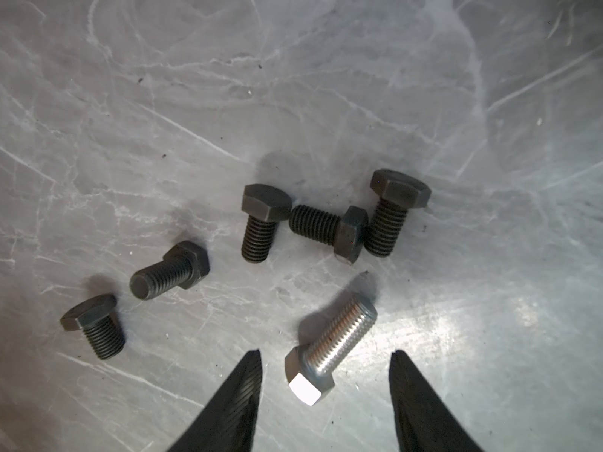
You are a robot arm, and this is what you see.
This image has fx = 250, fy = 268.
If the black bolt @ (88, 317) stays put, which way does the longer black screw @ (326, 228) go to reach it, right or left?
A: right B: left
B
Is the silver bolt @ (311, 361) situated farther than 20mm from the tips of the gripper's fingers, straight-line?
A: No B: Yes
B
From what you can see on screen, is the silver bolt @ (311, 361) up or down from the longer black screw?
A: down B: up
A
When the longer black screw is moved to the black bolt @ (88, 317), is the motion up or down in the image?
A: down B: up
A
